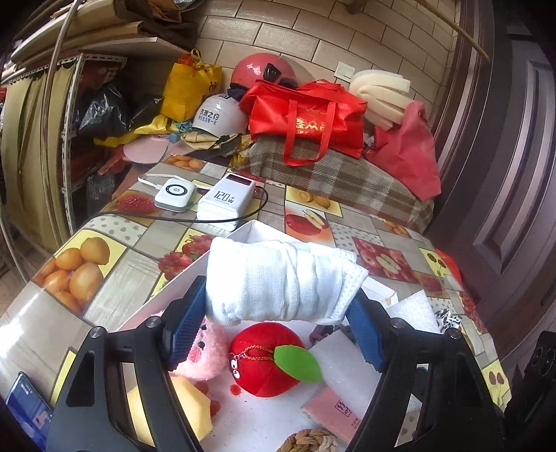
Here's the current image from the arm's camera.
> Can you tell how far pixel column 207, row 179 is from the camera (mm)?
460mm
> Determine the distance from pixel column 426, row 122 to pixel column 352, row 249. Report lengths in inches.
24.8in
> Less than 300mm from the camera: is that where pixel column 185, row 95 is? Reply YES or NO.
NO
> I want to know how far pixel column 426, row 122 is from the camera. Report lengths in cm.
58.8cm
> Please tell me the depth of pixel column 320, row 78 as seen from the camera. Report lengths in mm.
778mm
